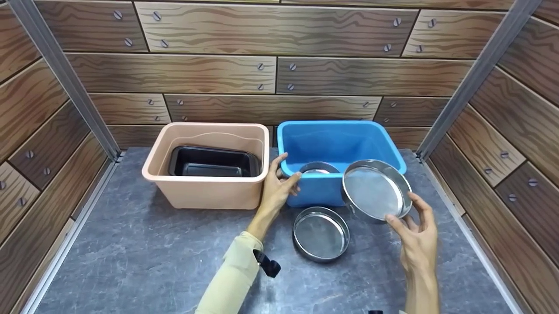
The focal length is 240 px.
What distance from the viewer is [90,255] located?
24.42 inches

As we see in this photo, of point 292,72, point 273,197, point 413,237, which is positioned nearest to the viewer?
point 413,237

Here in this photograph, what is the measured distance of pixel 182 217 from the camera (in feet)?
2.29

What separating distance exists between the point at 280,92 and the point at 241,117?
0.545 ft

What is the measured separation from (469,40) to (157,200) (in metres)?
1.02

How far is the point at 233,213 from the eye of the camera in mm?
716

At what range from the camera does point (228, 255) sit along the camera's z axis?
0.47 m

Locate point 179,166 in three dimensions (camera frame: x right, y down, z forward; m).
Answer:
(-0.277, 0.045, 0.725)

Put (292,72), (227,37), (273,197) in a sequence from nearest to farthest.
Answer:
(273,197) < (227,37) < (292,72)

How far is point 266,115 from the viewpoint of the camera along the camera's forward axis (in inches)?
32.19

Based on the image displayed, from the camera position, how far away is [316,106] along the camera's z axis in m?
0.79

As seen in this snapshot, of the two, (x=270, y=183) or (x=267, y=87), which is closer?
(x=270, y=183)

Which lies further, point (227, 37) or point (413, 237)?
point (227, 37)

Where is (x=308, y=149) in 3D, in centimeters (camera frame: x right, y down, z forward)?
(13.1, -0.7, 82.3)

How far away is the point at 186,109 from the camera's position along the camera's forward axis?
0.79 metres

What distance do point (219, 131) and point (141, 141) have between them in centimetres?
34.3

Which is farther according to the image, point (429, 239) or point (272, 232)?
point (272, 232)

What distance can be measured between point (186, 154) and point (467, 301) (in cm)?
84.2

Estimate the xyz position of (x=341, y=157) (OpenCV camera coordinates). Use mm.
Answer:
(254, 21, 853)

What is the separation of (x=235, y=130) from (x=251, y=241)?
15.15 inches

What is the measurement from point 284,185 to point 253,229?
121 millimetres

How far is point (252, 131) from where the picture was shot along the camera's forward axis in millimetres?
768

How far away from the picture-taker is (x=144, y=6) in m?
0.58
